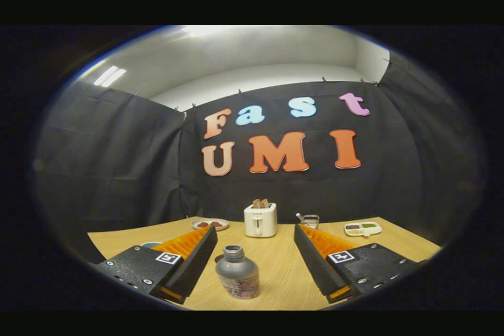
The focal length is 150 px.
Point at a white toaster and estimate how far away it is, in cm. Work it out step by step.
Location: (260, 219)
Opposite edges: (244, 222), (277, 219)
Apparent span = √((277 - 244)² + (222 - 219)²) = 33 px
Physical span ≈ 13.8 cm
Distance from the camera = focal length × physical span / apparent span = 150 × 13.8 / 33 = 62.7 cm
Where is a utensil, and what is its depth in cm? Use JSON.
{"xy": [305, 219], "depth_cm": 65.2}
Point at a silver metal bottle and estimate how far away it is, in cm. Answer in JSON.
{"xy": [237, 273], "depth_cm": 18.9}
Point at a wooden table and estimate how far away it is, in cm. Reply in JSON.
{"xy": [282, 270], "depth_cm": 33.5}
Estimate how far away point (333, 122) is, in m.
0.810
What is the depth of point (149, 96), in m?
1.897
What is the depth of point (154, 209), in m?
0.926
